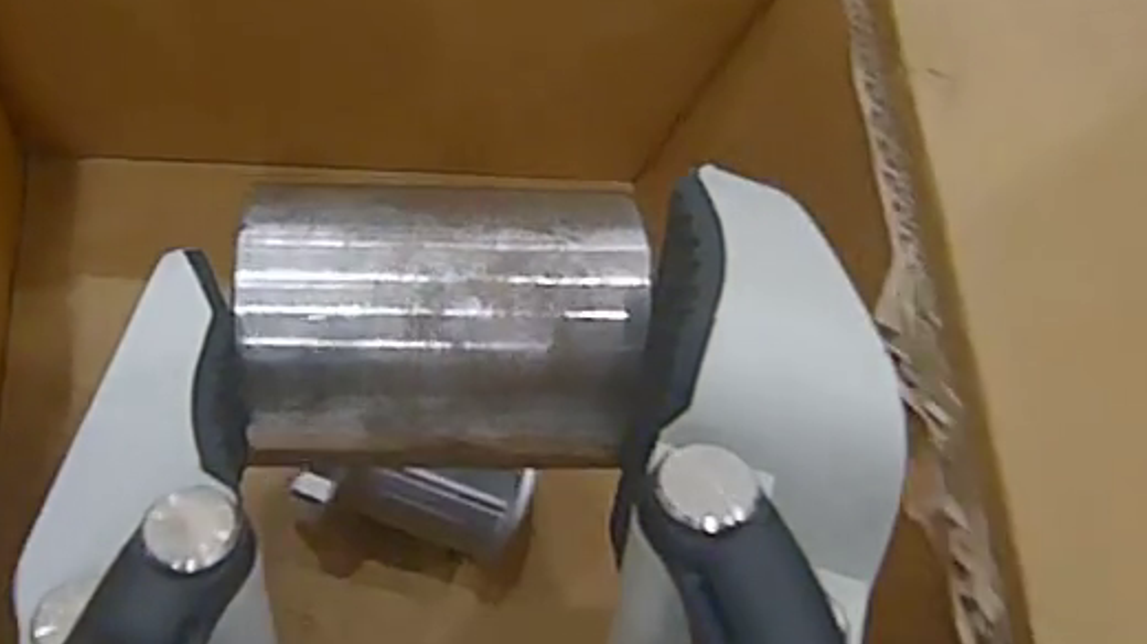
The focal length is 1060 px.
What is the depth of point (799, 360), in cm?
9.5
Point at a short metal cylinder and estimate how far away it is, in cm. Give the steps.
Location: (429, 349)
Endpoints: (440, 467), (443, 183)
Size in pixels = sqrt((443 - 440)^2 + (467 - 183)^2) = 284 px
Actual size: about 3.3 cm
Depth = focal length * actual size / size in pixels = 1060 * 3.3 / 284 = 12.3 cm
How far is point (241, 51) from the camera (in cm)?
30.0
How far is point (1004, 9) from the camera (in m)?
0.248
